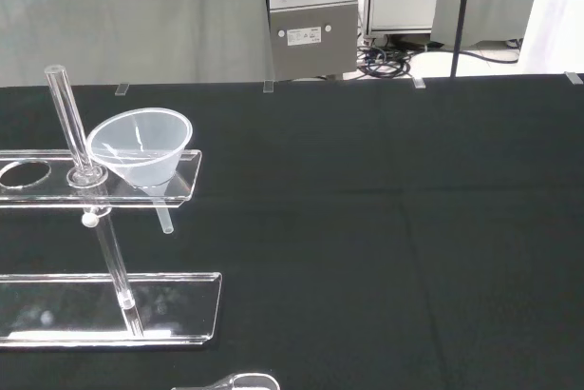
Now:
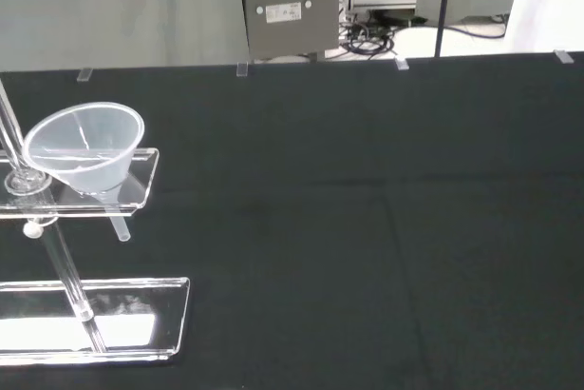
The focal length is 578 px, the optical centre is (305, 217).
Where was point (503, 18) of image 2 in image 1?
[518, 43]
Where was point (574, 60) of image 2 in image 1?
[583, 81]
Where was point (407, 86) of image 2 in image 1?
[422, 104]
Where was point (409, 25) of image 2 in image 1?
[425, 49]
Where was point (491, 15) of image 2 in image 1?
[505, 40]
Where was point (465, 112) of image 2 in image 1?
[479, 128]
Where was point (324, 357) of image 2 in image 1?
[345, 345]
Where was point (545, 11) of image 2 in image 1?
[557, 36]
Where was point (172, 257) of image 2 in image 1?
[205, 254]
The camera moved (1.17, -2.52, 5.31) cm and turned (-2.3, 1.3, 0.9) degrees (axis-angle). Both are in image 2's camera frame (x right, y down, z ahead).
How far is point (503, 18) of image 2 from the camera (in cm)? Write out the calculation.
In image 1: (518, 43)
Lens distortion: small
Without the rotation = (518, 43) rotated by (2.3, -1.3, -0.9) degrees = (503, 16)
Shift in y = 16 - 18 = -2 px, too small to triangulate
Estimated depth: about 221.9 cm
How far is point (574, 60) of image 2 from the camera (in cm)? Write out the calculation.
In image 1: (583, 81)
Lens distortion: small
Without the rotation = (583, 81) rotated by (2.3, -1.3, -0.9) degrees = (567, 54)
Shift in x = 567 - 574 = -7 px, too small to triangulate
Estimated depth: about 100.3 cm
